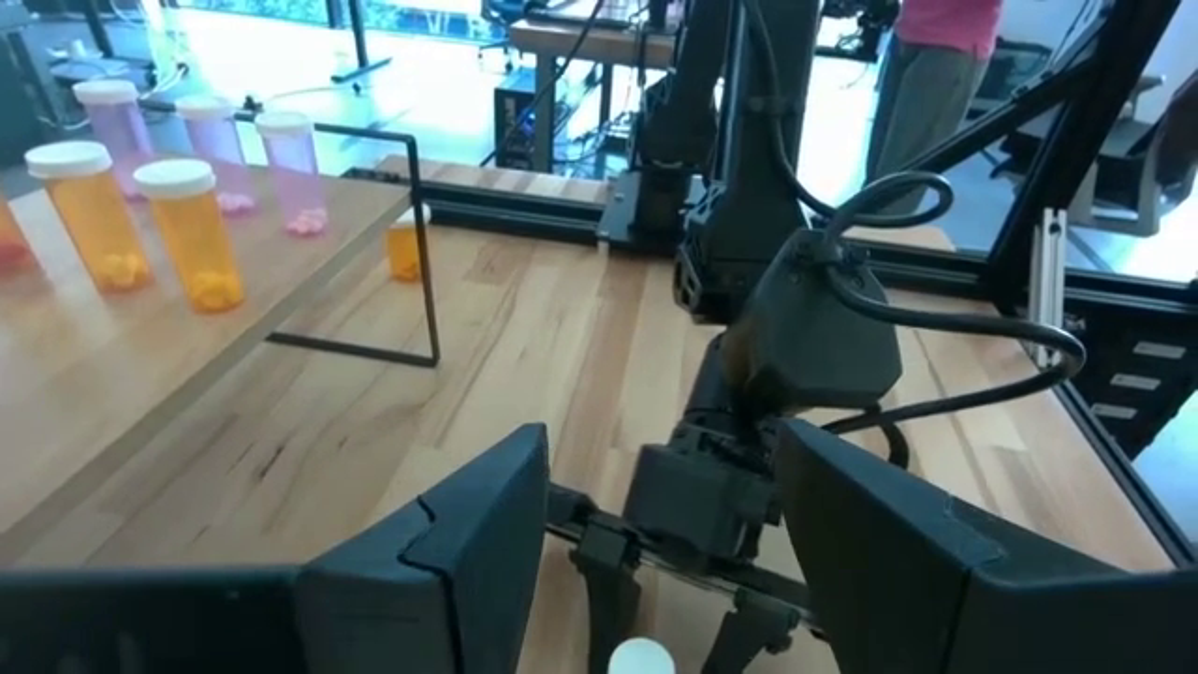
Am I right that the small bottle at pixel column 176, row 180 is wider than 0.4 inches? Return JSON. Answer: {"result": true}
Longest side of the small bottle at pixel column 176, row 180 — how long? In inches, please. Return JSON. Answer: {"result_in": 2.6}
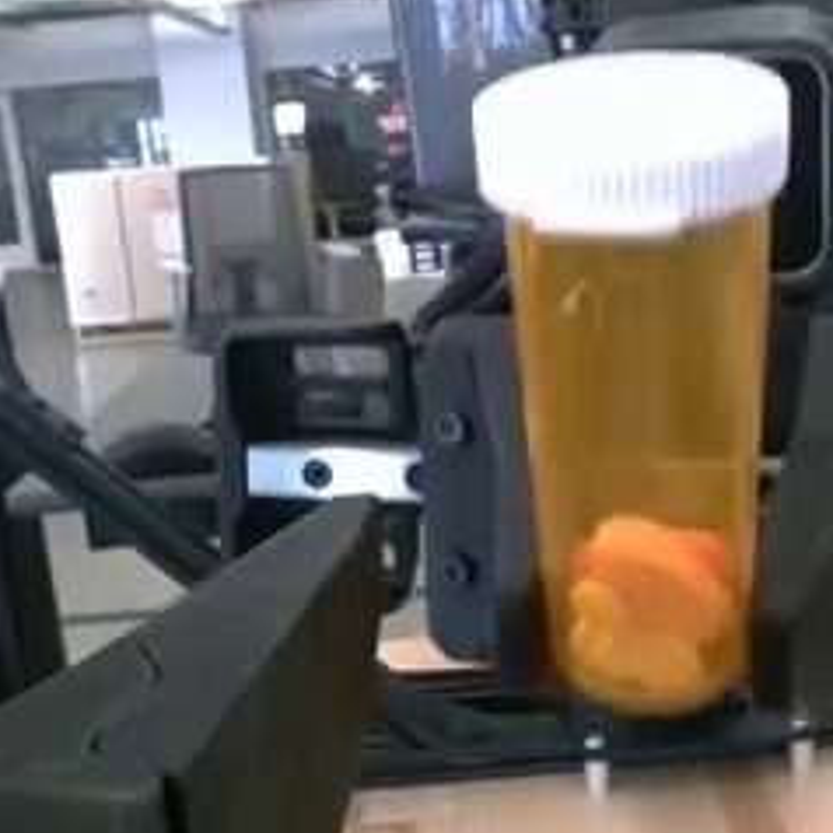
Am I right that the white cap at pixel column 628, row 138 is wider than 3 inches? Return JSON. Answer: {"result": false}
